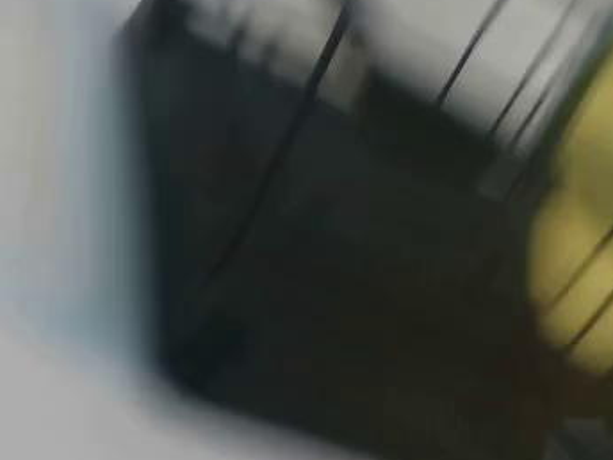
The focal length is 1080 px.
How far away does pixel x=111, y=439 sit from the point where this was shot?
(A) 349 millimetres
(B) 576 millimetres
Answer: A
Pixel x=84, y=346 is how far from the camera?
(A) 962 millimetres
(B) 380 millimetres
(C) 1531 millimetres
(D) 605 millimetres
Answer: B
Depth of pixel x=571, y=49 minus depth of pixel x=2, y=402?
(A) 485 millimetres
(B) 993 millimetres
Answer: A
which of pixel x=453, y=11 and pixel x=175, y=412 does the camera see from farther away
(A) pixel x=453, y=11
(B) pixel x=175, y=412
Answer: A
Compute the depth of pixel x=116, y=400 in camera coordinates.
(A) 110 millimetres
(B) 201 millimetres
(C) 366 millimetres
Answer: C
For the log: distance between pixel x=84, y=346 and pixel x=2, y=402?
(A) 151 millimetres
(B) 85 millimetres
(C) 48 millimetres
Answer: C
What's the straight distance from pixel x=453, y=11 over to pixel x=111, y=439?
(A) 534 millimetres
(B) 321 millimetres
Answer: A
